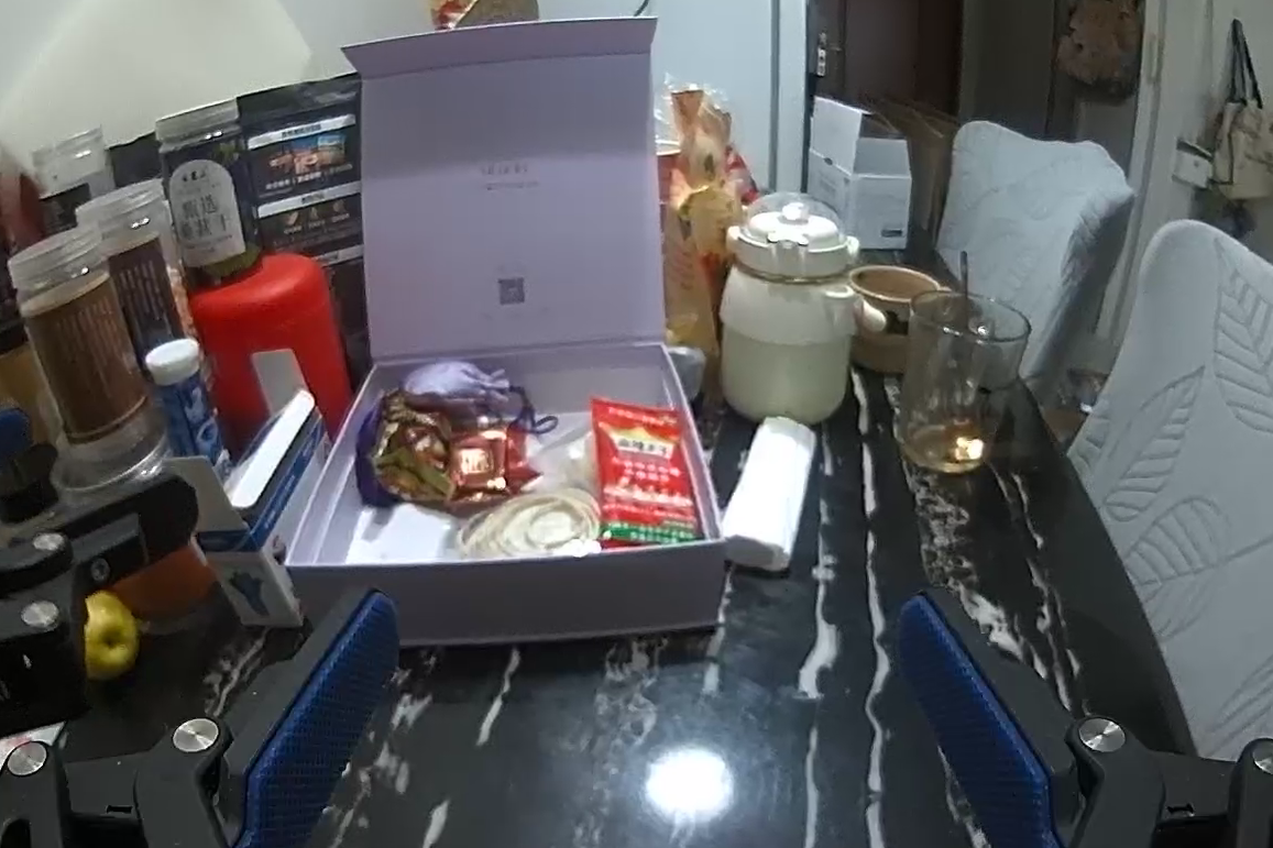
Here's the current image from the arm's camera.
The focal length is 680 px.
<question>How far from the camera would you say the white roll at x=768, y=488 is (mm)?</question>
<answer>About 405 mm</answer>
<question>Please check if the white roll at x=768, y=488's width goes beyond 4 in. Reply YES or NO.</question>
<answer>NO</answer>
